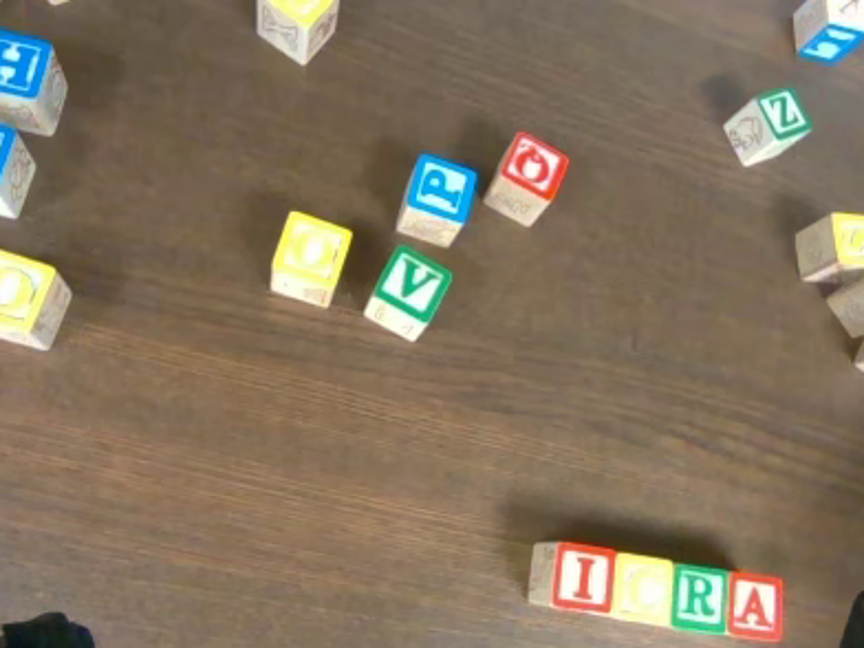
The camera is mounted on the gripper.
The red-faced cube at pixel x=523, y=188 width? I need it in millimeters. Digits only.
31
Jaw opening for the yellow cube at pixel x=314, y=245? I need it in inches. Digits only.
1.2
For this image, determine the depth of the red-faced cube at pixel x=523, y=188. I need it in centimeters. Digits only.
36.3
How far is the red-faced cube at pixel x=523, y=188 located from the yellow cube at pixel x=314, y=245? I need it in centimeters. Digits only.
11.2
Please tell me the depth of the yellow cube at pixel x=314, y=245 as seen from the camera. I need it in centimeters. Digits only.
32.9
